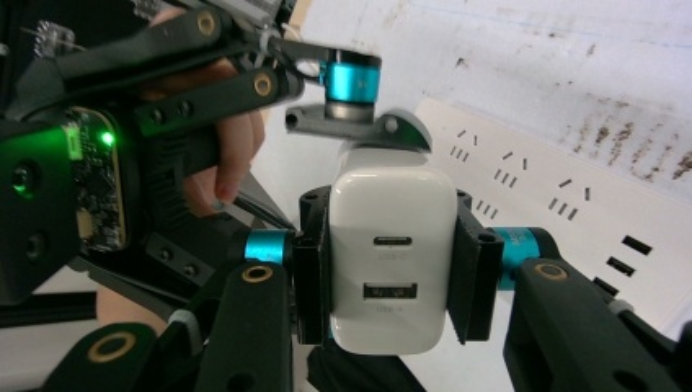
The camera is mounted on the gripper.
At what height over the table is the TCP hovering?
Roughly 18.7cm.
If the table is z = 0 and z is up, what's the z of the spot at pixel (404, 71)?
Roughly 0.0cm.
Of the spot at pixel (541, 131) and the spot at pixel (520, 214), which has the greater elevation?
The spot at pixel (520, 214).
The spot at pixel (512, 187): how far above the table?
Roughly 2.8cm.
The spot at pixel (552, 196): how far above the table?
Roughly 2.8cm.
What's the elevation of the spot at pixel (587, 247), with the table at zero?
Roughly 2.8cm.
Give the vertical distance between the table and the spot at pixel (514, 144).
Roughly 2.7cm.
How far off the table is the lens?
Roughly 27.0cm.
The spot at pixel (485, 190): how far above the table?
Roughly 2.8cm.
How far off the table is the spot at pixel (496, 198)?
Roughly 2.8cm.
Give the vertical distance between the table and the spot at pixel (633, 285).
Roughly 2.9cm.
